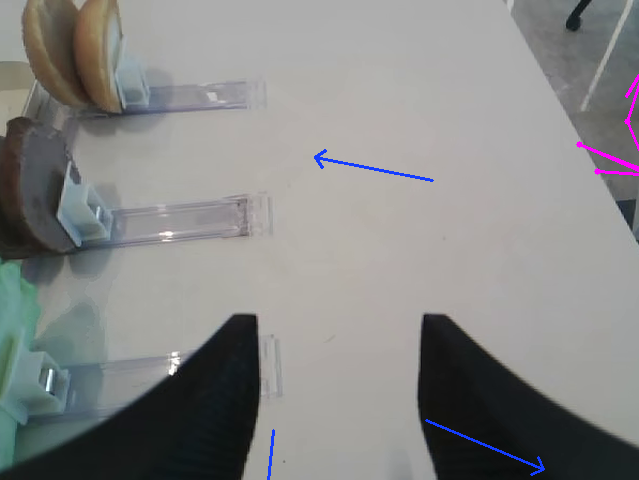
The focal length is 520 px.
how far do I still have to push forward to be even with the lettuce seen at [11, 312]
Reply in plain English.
I'd say 6.0 inches.
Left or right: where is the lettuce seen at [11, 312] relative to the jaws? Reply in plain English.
From what I can see, left.
